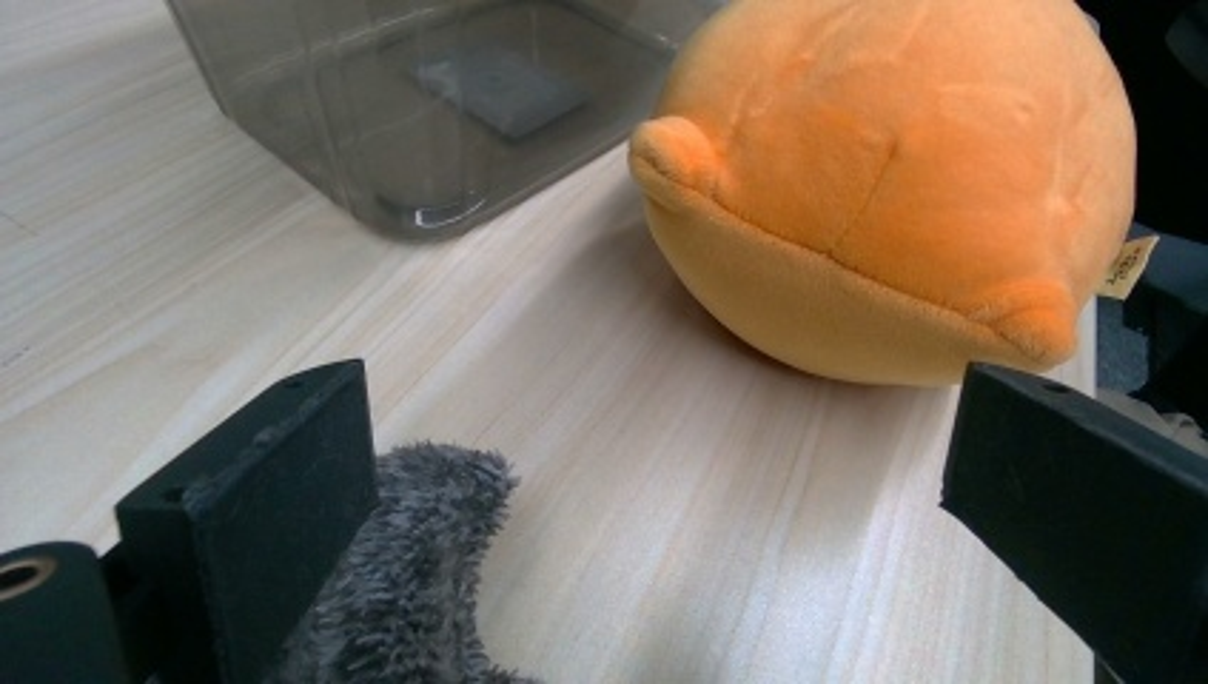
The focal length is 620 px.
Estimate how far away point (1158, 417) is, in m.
0.34
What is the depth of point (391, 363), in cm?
18.0
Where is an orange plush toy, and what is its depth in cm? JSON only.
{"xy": [881, 149], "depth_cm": 13.1}
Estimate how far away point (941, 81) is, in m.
0.13
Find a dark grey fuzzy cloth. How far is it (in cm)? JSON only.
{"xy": [414, 548], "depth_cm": 10.8}
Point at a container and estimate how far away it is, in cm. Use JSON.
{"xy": [434, 106], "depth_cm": 17.1}
